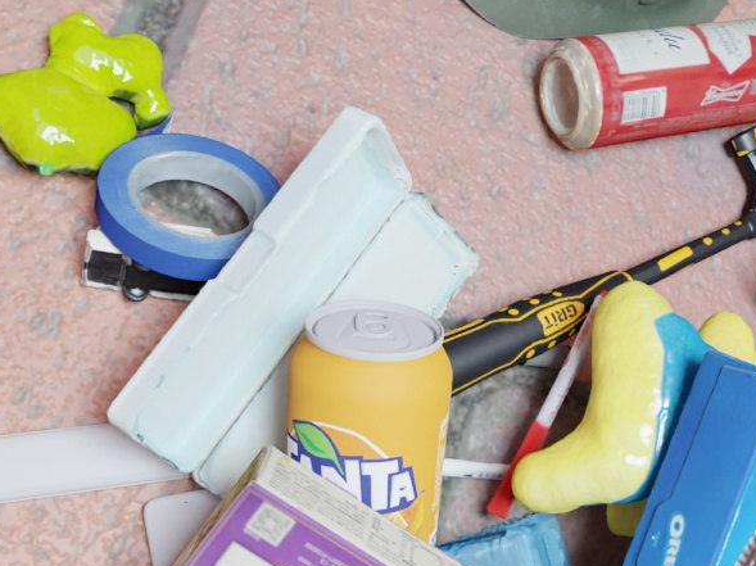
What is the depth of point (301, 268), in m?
0.588
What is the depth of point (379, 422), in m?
0.555
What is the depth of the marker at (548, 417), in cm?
66.9
